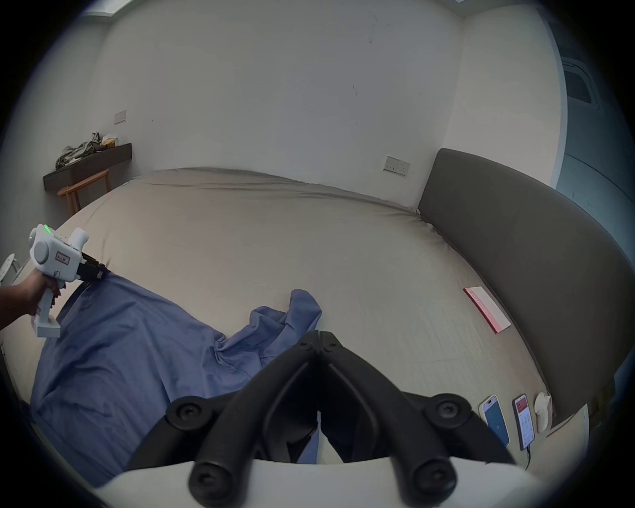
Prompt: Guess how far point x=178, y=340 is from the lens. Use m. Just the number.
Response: 0.219

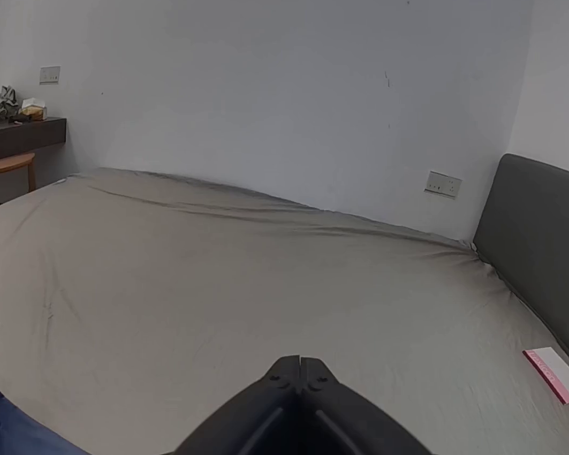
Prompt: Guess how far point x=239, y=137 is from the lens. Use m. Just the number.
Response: 1.336

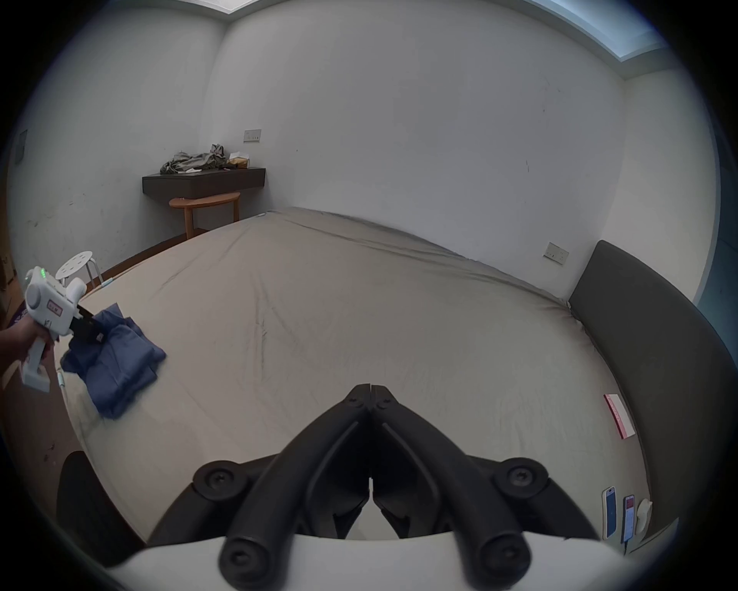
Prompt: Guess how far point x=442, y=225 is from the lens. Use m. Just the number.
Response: 1.169

